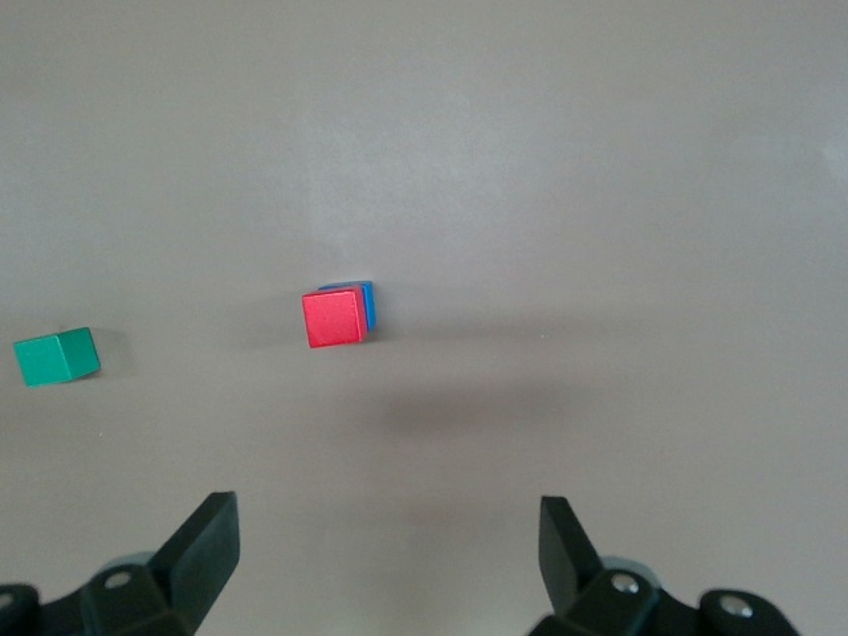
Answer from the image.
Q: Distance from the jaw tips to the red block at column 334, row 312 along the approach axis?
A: 0.305 meters more.
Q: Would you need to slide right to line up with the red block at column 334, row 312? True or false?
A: False
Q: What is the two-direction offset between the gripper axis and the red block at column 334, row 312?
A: It's 0.070 meters to the left and 0.032 meters up.
